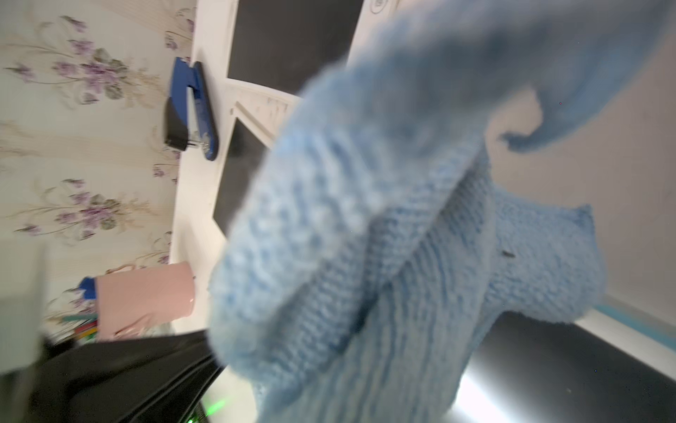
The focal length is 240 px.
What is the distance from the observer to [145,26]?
0.394 metres

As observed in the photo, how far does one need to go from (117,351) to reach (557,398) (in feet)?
0.647

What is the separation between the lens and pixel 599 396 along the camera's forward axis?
0.098m

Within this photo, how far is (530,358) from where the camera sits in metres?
0.113

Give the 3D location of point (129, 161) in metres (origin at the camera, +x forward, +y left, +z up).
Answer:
(0.447, 0.397, 0.086)

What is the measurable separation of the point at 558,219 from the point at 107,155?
60.7 cm

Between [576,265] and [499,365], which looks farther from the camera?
[499,365]

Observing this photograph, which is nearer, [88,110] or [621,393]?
[621,393]

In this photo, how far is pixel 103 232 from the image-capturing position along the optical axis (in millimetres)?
462

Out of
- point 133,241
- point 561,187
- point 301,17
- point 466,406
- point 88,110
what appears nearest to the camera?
point 561,187

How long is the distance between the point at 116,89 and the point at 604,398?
62.9 cm

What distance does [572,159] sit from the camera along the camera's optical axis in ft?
0.332

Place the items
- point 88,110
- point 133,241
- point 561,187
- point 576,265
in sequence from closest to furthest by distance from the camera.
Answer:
point 576,265, point 561,187, point 88,110, point 133,241

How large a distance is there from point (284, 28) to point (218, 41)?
0.524ft

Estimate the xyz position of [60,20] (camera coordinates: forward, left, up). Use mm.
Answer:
(336, 396, 249)

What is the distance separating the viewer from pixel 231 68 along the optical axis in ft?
0.997

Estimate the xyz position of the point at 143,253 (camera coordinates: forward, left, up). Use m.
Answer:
(0.524, 0.436, -0.089)

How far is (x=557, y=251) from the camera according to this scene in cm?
8.4

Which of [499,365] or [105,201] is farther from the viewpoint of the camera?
[105,201]

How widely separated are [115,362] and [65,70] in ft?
1.571

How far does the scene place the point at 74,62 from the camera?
1.175ft

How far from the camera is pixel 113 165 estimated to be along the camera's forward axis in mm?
434

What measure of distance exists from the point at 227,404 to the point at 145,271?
0.228 m
